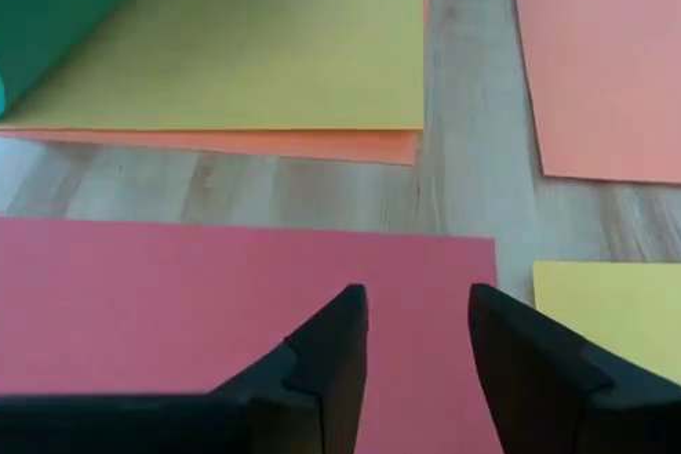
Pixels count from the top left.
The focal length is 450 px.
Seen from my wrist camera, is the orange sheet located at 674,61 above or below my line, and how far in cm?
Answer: Move 6.0 centimetres up.
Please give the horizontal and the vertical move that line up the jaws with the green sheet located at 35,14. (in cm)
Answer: Approximately 19.8 centimetres left and 8.4 centimetres up.
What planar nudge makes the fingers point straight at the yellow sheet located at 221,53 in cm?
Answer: Go 11.4 centimetres left and 6.5 centimetres up.
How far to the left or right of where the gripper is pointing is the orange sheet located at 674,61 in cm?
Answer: Probably 16.7 centimetres right.
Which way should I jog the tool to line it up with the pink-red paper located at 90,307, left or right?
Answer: Left, no doubt.
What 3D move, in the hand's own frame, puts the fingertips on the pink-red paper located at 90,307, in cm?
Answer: Move the gripper 13.8 centimetres left, 4.2 centimetres down and 7.3 centimetres forward.
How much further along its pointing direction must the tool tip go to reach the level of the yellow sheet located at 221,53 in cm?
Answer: 20.9 centimetres ahead.
